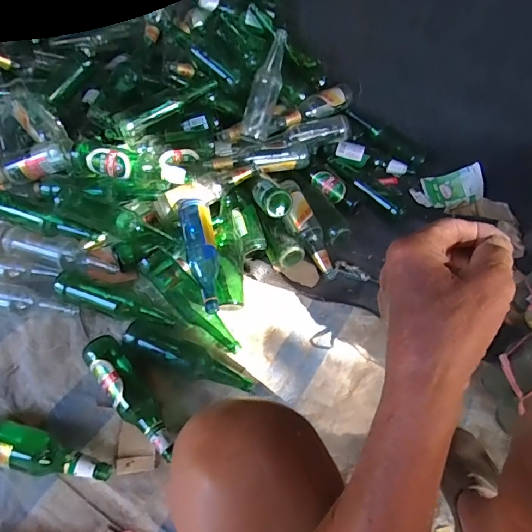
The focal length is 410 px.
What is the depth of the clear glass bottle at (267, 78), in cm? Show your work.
Endpoints: (284, 29), (251, 137)
True size ≈ 29.1 cm
Size in the image = sqrt((284 - 251)^2 + (137 - 29)^2) = 113 px
Depth = focal length * true size / size in the image = 410 * 29.1 / 113 = 105.6 cm
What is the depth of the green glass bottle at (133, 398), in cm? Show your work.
Endpoints: (93, 339), (169, 461)
True size ≈ 26.4 cm
Size in the image = sqrt((169 - 93)^2 + (461 - 339)^2) = 144 px
Depth = focal length * true size / size in the image = 410 * 26.4 / 144 = 75.2 cm
